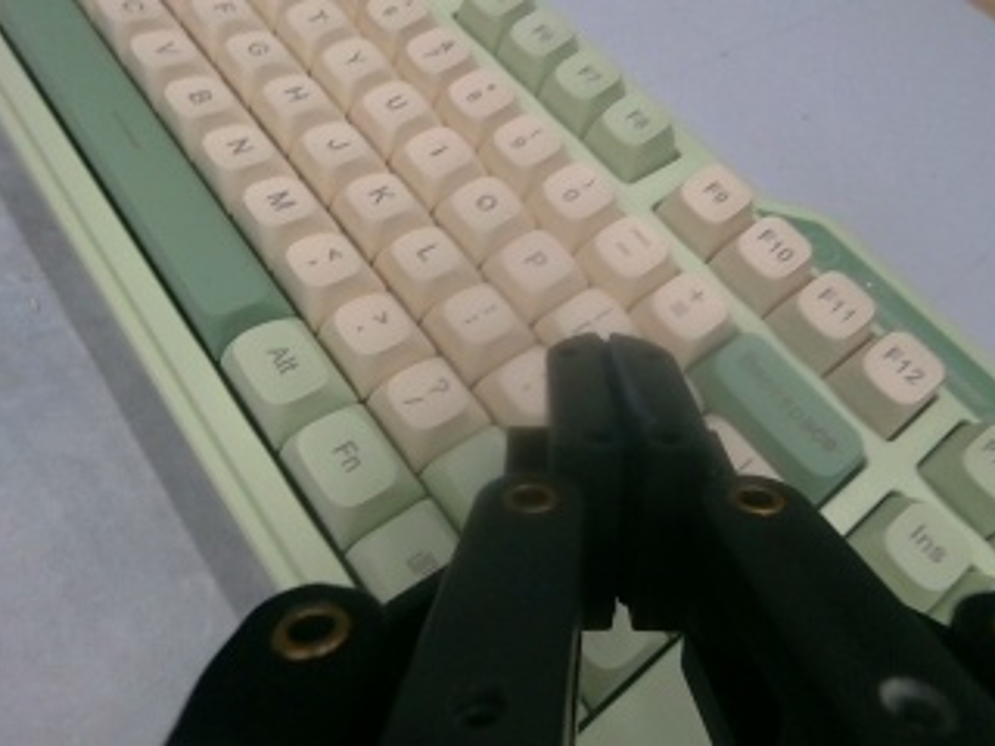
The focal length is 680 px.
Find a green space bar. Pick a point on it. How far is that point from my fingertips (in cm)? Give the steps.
Where the fingertips would meet: at (602, 412), depth ≈ 11.2 cm
Green space bar: at (212, 275), depth ≈ 13.5 cm
Forward = object depth - fingertip depth = 13.5 - 11.2 = 2.3 cm
Right of the fingertips ≈ -7.6 cm
Down from the fingertips ≈ -2.6 cm
Straight-line distance = √(forward² + right² + down²) = √(2.3² + (-7.6)² + (-2.6)²) = 8.4 cm
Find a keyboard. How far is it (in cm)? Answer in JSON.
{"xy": [377, 191], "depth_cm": 15.1}
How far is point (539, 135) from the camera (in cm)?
16.3
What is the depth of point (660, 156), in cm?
17.1
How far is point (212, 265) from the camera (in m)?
0.14
